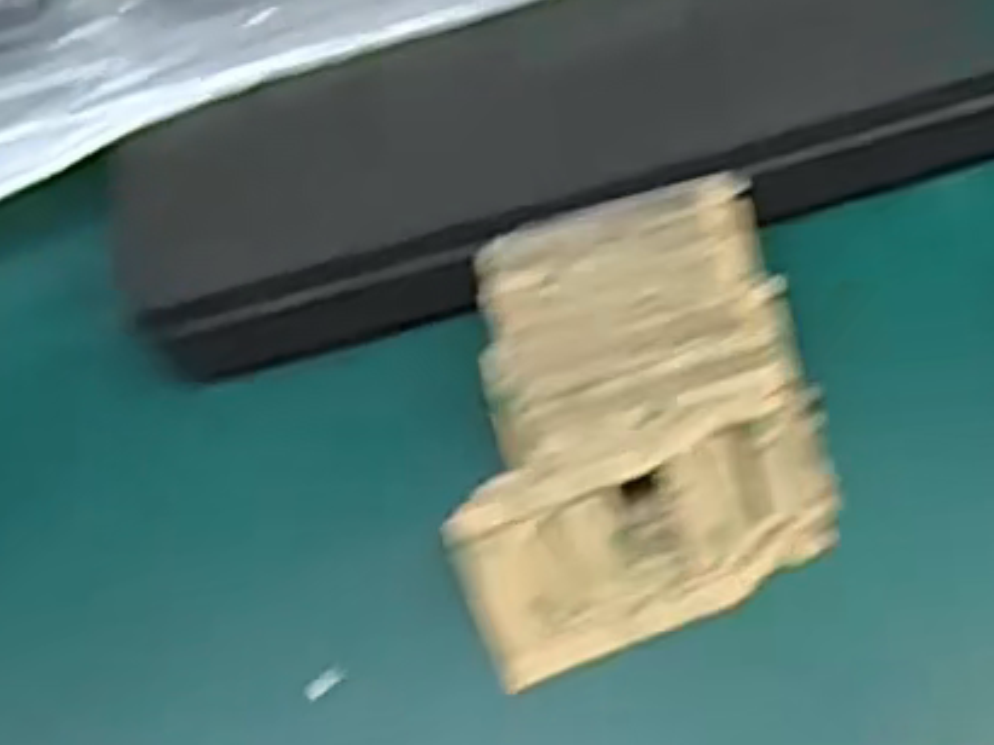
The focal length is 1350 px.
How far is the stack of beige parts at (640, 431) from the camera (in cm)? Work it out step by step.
Opposite edges: (557, 216), (686, 626)
Actual span: about 9.3 cm
Span in the image = sqrt((686 - 557)^2 + (626 - 216)^2) = 430 px
Distance = focal length * actual span / span in the image = 1350 * 9.3 / 430 = 29.2 cm
